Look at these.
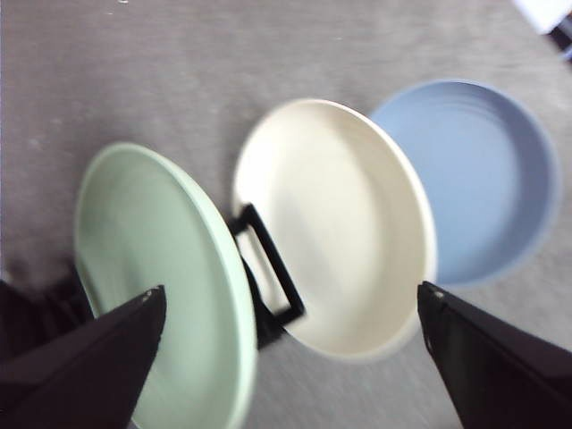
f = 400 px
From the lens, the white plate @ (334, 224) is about 33.3 cm away.
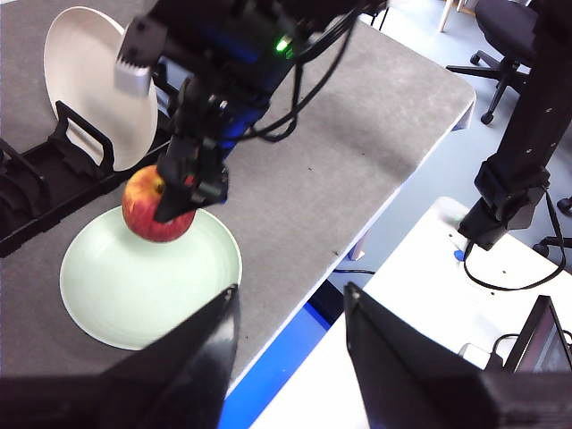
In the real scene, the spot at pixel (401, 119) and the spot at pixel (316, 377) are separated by 52.9 cm, point to point.
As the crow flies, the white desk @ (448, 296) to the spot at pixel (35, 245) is 53.8 cm.
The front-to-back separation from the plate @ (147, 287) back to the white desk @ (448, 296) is 7.9 cm.
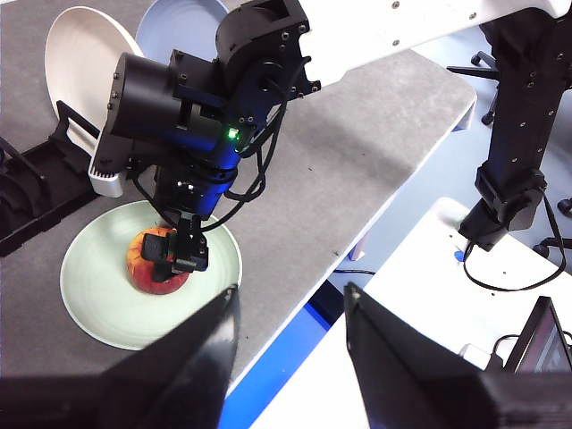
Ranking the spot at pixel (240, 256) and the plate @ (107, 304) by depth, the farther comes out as the spot at pixel (240, 256).
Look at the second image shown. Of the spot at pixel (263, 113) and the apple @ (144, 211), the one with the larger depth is the apple @ (144, 211).
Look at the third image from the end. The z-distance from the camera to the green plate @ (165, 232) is 26.7 cm.
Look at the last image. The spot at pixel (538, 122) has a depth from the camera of 42.6 cm.
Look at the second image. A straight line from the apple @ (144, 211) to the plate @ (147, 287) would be 12.8 cm long.
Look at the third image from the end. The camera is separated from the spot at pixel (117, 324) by 10.1 cm.
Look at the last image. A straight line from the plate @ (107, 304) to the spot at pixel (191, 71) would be 29.9 cm long.
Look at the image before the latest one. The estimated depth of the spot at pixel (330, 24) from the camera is 31.7 cm.
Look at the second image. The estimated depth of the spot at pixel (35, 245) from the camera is 49.5 cm.
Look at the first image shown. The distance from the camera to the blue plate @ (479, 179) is 39.1 cm.
